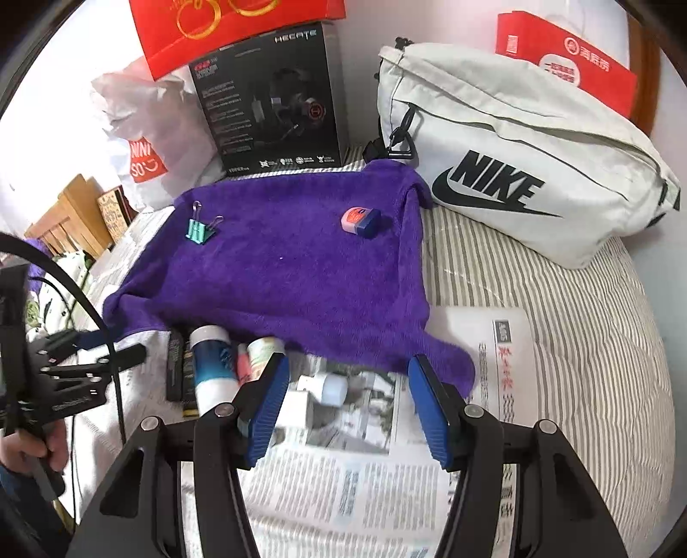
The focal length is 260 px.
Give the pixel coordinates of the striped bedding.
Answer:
(593, 344)

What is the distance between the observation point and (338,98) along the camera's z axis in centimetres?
30.9

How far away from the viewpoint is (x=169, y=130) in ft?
0.891

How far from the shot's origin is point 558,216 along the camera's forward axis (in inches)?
7.47

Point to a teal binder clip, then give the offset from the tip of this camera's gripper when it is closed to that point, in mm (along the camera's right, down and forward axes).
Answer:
(199,230), offset (-197, -116, 167)

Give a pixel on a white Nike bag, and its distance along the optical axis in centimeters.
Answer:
(515, 163), 18.9 centimeters

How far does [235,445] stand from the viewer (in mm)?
63

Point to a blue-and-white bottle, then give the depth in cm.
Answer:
[213,365], 17.3 cm

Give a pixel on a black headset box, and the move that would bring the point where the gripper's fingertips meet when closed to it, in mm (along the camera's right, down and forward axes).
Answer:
(275, 99), offset (-105, -306, 158)

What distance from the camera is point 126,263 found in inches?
12.57

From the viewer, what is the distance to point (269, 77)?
0.845 feet

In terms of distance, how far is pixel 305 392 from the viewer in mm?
166

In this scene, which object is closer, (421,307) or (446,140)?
(421,307)

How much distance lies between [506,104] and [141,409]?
48.7cm

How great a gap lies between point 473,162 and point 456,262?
103 mm

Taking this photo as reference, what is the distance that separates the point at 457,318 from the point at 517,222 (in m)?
0.130

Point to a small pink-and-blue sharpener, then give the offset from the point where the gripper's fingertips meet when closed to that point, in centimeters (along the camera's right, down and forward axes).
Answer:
(361, 221), offset (1.1, -10.7, 12.9)

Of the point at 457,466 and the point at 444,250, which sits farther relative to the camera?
the point at 444,250

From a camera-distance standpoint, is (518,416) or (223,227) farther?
(223,227)

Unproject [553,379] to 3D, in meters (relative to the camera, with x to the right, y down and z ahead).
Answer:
(0.172, 0.074, 0.164)

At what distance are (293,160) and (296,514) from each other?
439mm

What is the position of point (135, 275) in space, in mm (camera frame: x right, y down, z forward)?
(-264, -20, 247)

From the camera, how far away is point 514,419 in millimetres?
150
